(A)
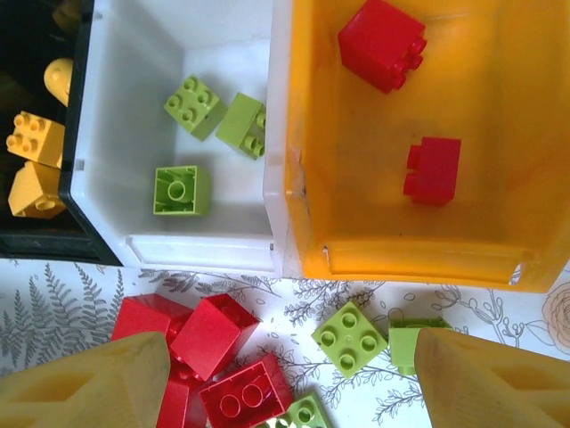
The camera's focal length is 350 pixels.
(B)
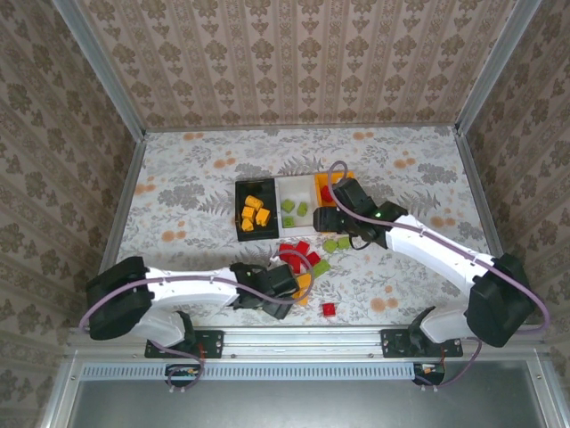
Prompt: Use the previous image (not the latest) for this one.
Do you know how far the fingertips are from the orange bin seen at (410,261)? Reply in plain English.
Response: Something like 10.1 centimetres.

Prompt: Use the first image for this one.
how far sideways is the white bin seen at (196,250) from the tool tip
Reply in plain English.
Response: Roughly 5.4 centimetres left for the white bin seen at (196,250).

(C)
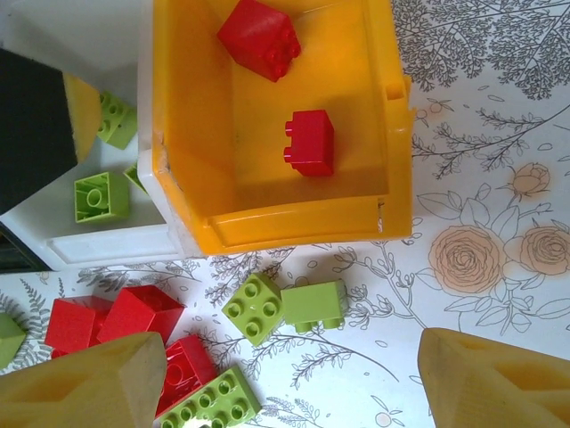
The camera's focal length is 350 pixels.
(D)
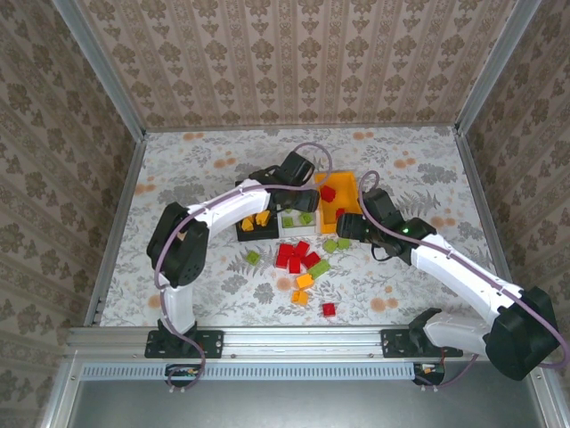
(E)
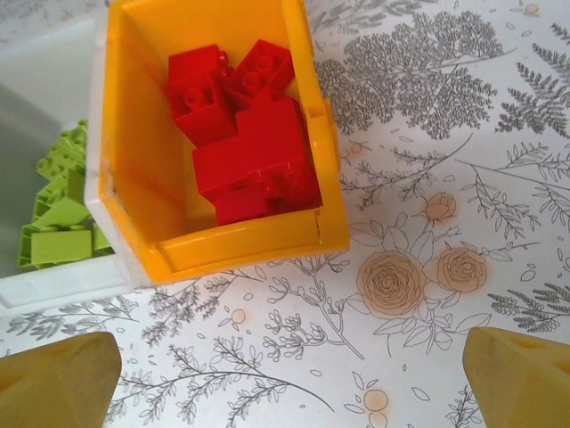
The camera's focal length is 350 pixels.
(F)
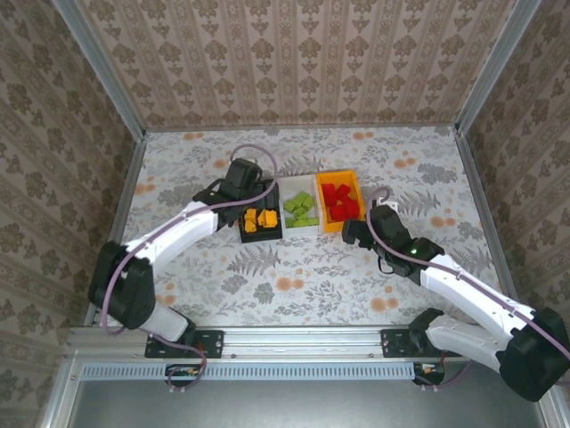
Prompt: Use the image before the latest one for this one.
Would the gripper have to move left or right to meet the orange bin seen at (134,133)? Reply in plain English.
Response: The orange bin seen at (134,133)? left.

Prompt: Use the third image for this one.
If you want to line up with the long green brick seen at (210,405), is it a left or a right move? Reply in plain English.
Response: Looks like left.

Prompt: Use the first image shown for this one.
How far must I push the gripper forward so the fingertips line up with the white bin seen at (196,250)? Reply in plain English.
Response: Approximately 10.7 centimetres.

